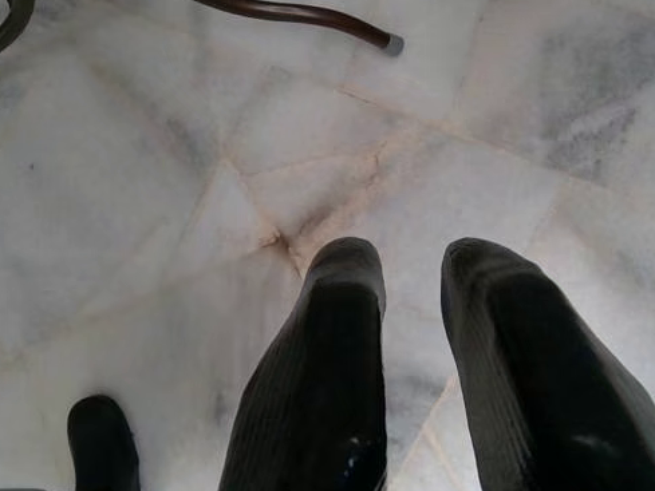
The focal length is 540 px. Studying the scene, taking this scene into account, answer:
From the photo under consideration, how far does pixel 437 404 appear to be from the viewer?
2.139 ft

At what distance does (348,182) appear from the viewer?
703 mm

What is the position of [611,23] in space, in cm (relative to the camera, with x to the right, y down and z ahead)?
(38.8, -30.3, 71.8)

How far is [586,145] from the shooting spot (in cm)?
69.1

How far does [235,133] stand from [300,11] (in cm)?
18.5

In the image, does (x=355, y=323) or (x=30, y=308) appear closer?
(x=355, y=323)

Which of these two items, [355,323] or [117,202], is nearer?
[355,323]

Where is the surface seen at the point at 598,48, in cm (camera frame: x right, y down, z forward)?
(36.5, -26.5, 71.2)

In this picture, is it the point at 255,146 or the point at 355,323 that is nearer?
the point at 355,323

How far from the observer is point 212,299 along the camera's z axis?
0.691 meters

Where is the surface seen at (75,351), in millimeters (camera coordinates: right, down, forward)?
(-318, 134, 696)

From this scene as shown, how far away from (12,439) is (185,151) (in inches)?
16.52

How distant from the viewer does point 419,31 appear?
0.734m

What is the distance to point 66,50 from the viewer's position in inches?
30.98

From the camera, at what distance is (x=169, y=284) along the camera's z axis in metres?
0.699

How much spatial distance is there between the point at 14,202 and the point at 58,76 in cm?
19.3

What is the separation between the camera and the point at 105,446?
0.634 m

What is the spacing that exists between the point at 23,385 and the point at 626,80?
874 mm

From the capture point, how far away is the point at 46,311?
0.708 meters

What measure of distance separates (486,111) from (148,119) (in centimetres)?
46.0

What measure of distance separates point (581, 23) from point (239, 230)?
1.781ft
